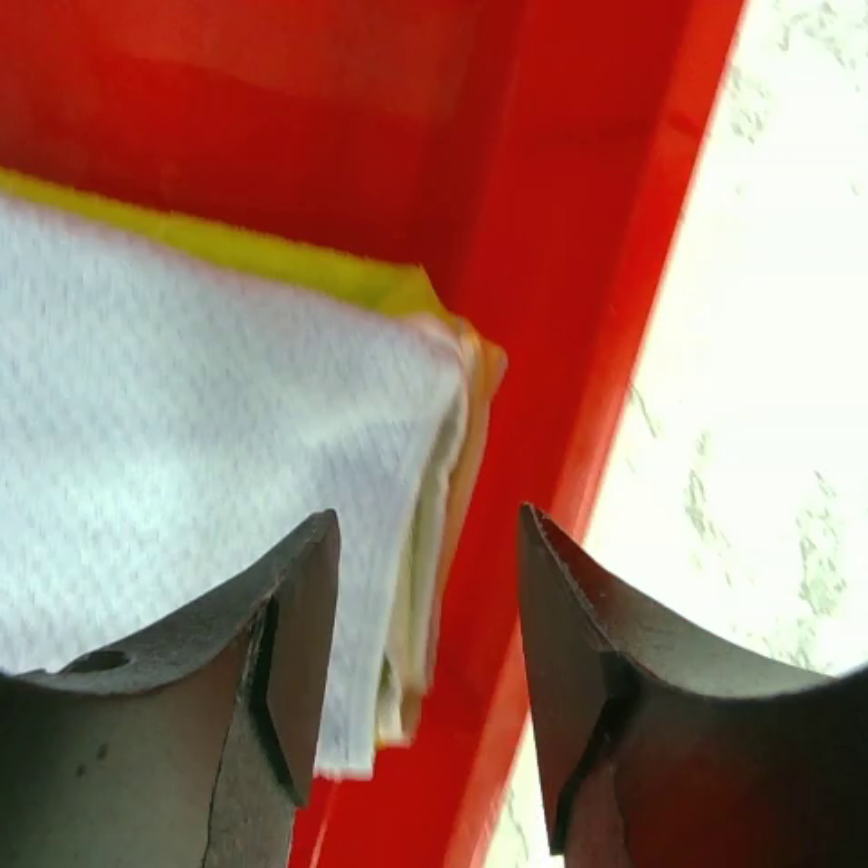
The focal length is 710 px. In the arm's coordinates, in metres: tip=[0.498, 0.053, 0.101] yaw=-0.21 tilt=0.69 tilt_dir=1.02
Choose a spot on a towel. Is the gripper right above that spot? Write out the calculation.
Towel: pixel (93, 416)
Spot straight below the gripper: (394, 487)
Offset right in the image ≈ -0.067 m
Offset up in the image ≈ 0.022 m
Image right, in the arm's axes = (cos(yaw), sin(yaw)) = (cos(-0.21), sin(-0.21)) = (0.978, -0.208)
Image up, in the arm's axes = (-sin(yaw), cos(yaw)) = (0.208, 0.978)
Move = offset right · image right + offset up · image up = -0.067 · (0.978, -0.208) + 0.022 · (0.208, 0.978) = (-0.061, 0.035) m
Goal = tip + move = (0.498, 0.053) + (-0.061, 0.035) = (0.437, 0.088) m
Distance to move = √((-0.061)² + 0.035²) = 0.070 m
Lined up (within 0.02 m)? 0.070 ≥ 0.02, so no
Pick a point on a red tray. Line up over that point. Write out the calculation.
Red tray: pixel (500, 143)
Spot straight below the gripper: (394, 487)
Offset right in the image ≈ 0.044 m
Offset up in the image ≈ 0.089 m
Image right, in the arm's axes = (cos(yaw), sin(yaw)) = (cos(-0.21), sin(-0.21)) = (0.978, -0.208)
Image up, in the arm's axes = (-sin(yaw), cos(yaw)) = (0.208, 0.978)
Move = offset right · image right + offset up · image up = 0.044 · (0.978, -0.208) + 0.089 · (0.208, 0.978) = (0.062, 0.078) m
Goal = tip + move = (0.498, 0.053) + (0.062, 0.078) = (0.560, 0.131) m
Distance to move = √(0.062² + 0.078²) = 0.100 m
Lined up to begin with (within 0.02 m)? 0.100 ≥ 0.02, so no
